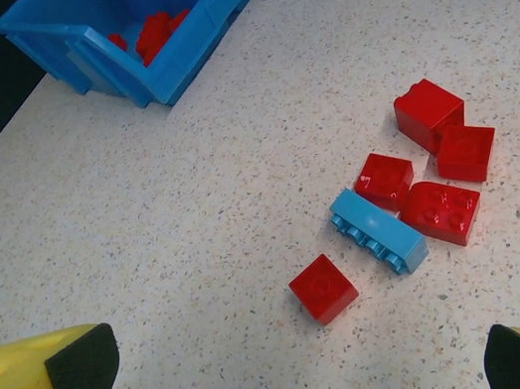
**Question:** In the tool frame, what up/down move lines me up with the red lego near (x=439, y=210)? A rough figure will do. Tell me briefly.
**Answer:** Move 4 centimetres down.

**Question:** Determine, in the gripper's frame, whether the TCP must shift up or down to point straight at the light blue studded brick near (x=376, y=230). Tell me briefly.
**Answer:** It's down.

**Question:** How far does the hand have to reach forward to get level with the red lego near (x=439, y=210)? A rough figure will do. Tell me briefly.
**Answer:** About 15 centimetres.

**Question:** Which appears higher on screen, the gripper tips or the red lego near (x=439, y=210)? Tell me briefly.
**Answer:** In the image, the red lego near (x=439, y=210) appears higher than the gripper tips.

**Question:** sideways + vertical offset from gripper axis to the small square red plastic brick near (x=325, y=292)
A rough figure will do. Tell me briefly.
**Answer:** Shift 2 centimetres right and 9 centimetres down.

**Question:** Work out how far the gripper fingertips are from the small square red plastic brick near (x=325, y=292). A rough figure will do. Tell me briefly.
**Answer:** Something like 16 centimetres.

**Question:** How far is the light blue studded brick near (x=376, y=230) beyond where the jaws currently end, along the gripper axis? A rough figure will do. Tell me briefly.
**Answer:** 14 centimetres in the pointing direction.

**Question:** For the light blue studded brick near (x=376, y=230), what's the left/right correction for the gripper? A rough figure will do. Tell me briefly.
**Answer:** Something like 5 centimetres right.

